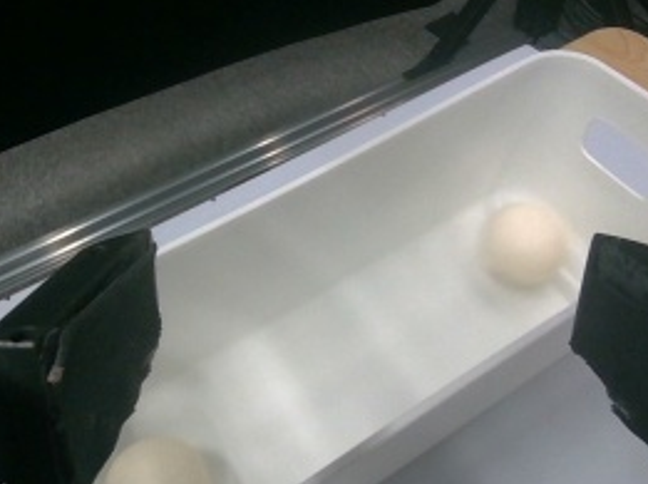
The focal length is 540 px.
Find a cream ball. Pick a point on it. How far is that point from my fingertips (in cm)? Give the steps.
Where the fingertips would meet: at (354, 266), depth ≈ 11.2 cm
Cream ball: at (527, 229), depth ≈ 28.0 cm
Forward = object depth − fingertip depth = 28.0 − 11.2 = 16.8 cm
Right of the fingertips ≈ 10.3 cm
Down from the fingertips ≈ -0.9 cm
Distance = √(forward² + right² + down²) = √(16.8² + 10.3² + (-0.9)²) = 19.7 cm
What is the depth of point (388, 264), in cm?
28.3
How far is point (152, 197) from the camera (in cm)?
120.3
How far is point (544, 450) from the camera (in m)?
0.229
